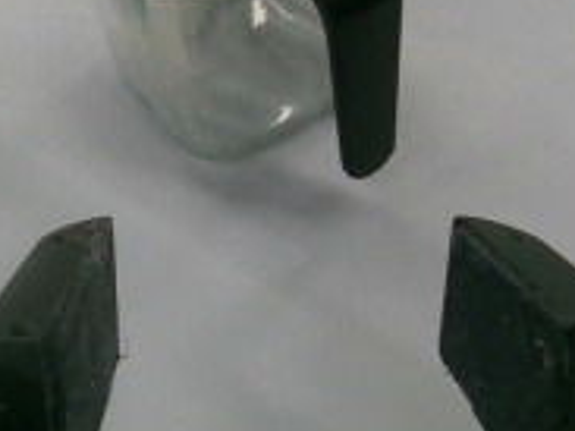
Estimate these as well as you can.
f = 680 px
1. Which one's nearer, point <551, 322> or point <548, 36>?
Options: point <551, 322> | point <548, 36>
point <551, 322>
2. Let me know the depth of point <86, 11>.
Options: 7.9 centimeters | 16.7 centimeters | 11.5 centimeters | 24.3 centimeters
24.3 centimeters
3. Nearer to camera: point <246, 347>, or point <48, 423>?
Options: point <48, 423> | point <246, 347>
point <48, 423>
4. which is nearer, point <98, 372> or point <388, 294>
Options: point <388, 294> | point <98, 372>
point <98, 372>
